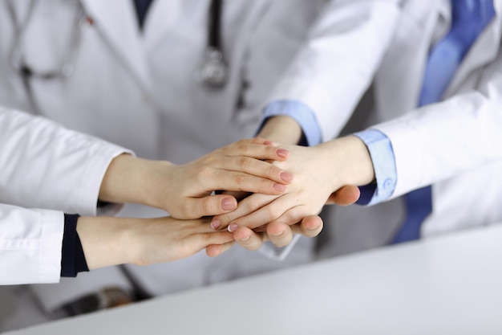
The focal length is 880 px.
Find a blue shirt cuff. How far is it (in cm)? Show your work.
Pixel: (379, 167)
Endpoints: (378, 130), (379, 202)
Span in pixels = √((379 - 378)² + (202 - 130)²) = 72 px
Actual span ≈ 8.9 cm
Depth = focal length · actual span / span in pixels = 880 · 8.9 / 72 = 108.8 cm
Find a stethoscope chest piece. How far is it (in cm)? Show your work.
Pixel: (214, 69)
Endpoints: (212, 48), (215, 87)
Span in pixels = √((215 - 212)² + (87 - 48)²) = 39 px
Actual span ≈ 6.1 cm
Depth = focal length · actual span / span in pixels = 880 · 6.1 / 39 = 137.6 cm
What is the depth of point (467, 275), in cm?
110.3
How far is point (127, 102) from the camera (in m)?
1.407
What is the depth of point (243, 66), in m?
1.397
